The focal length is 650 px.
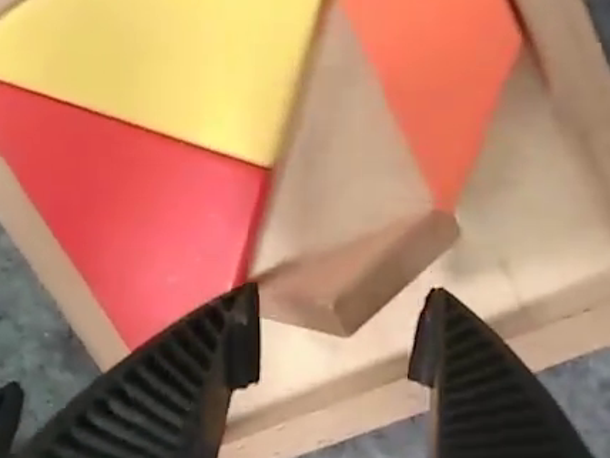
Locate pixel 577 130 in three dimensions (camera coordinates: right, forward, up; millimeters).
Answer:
(50, 119, 18)

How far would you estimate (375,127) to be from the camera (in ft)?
0.399

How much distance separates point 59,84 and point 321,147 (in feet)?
0.175

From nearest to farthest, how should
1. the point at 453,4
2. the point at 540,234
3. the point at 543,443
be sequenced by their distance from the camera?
the point at 543,443, the point at 453,4, the point at 540,234

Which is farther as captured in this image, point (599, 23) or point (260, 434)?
point (260, 434)

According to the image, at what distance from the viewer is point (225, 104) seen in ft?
0.400

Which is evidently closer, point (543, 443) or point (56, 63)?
point (543, 443)

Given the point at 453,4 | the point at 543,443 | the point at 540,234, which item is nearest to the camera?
the point at 543,443

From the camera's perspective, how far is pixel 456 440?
0.287ft

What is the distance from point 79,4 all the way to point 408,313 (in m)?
0.092

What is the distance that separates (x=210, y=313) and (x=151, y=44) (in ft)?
0.168

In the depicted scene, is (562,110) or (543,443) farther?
(562,110)

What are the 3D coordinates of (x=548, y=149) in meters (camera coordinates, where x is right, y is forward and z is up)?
(0.046, 0.124, 0.015)

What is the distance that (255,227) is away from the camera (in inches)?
5.21

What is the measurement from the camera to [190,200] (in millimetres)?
131

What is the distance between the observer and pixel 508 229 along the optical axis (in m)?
0.133

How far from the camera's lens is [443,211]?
0.417 ft

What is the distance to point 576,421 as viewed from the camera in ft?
0.491

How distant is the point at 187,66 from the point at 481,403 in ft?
0.253

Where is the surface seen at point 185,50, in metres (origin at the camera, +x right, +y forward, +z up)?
(-0.022, 0.119, 0.033)

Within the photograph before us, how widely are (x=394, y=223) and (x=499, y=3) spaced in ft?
0.146

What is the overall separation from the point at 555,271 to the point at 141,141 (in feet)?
0.285

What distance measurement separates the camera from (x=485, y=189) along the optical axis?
13.1 cm
